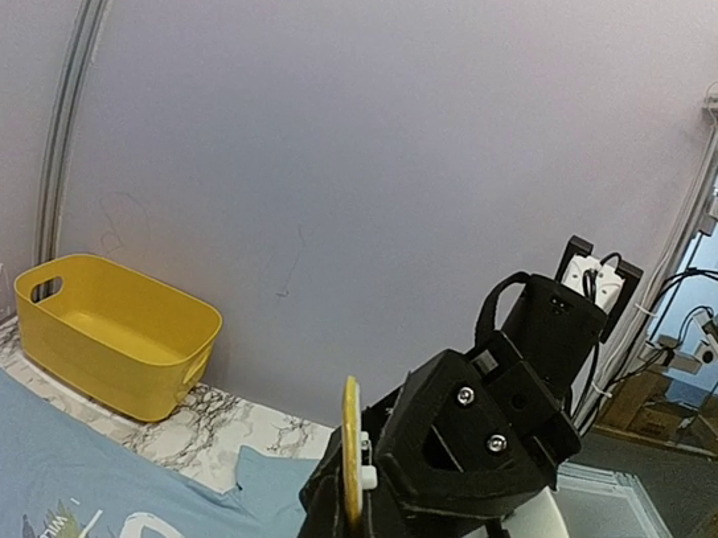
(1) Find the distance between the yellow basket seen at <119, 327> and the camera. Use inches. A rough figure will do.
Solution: About 28 inches.
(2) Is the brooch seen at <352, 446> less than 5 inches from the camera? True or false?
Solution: True.
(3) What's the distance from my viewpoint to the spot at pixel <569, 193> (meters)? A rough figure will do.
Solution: About 0.62 meters.
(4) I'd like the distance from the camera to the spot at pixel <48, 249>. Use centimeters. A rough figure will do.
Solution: About 68 centimeters.
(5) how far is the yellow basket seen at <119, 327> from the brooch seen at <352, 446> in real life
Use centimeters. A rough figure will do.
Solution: About 75 centimeters.
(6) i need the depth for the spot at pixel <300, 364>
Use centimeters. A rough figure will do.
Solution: About 73 centimeters.
